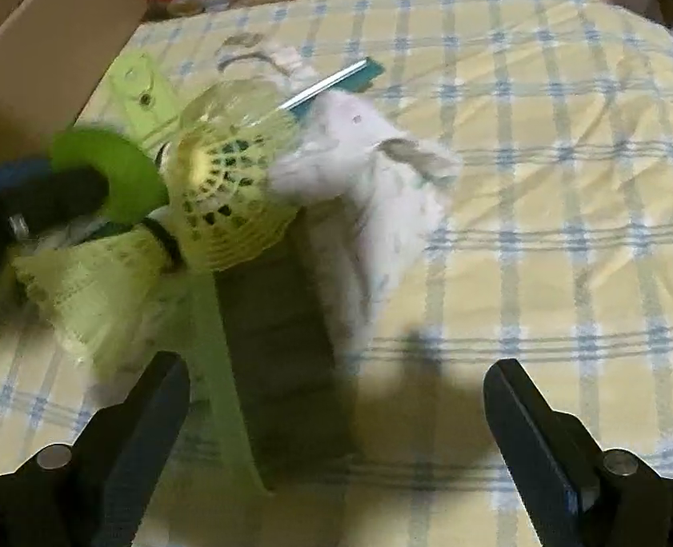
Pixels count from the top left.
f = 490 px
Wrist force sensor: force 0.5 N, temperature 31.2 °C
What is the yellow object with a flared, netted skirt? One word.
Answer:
Shuttlecock
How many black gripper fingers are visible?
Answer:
Two black gripper fingers are visible.
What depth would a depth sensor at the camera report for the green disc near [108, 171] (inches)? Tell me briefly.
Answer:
Estimated at 6.1 inches.
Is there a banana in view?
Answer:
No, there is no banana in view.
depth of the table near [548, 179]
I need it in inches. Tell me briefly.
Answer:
About 7.9 inches.
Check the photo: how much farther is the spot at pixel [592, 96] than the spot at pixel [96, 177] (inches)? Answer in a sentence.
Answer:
My estimate is 2.6 inches.
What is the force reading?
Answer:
The force reading is 0.5 N.
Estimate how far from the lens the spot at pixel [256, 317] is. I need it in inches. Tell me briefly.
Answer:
Roughly 6.8 inches from the viewpoint.
